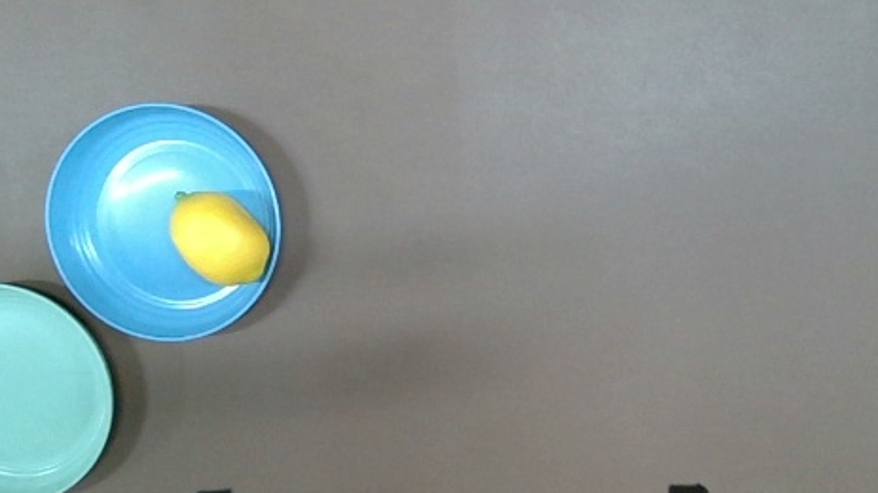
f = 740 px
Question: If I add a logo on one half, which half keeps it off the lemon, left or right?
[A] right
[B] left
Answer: [A] right

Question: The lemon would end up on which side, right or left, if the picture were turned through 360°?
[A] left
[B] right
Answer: [A] left

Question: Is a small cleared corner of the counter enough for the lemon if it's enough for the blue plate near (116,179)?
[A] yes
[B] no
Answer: [A] yes

